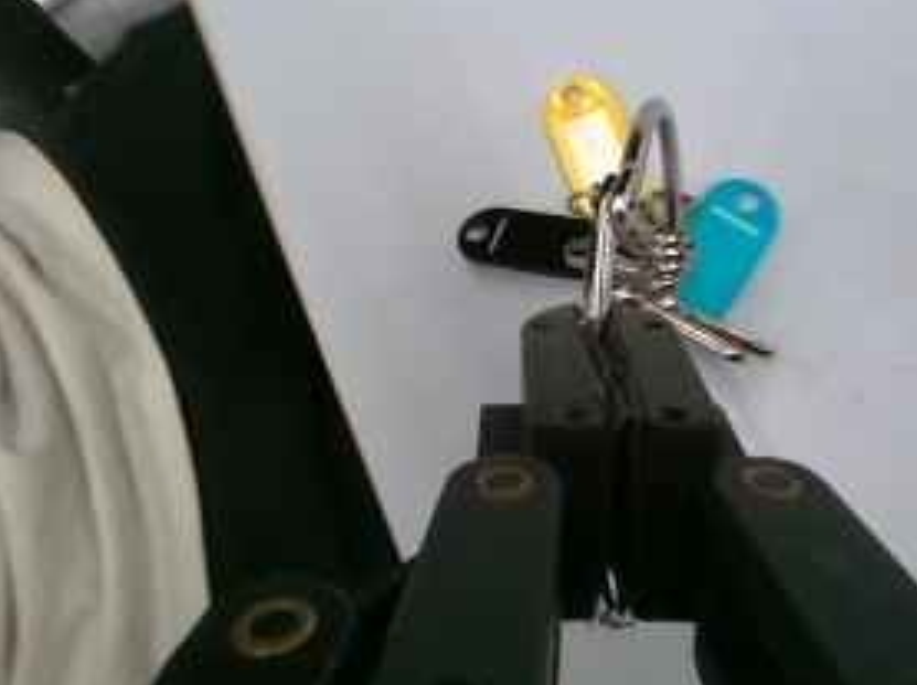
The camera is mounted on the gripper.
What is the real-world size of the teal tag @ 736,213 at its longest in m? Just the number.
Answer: 0.036
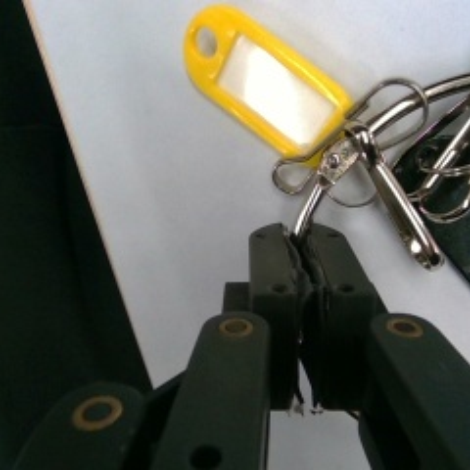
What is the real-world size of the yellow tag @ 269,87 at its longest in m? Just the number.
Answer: 0.044
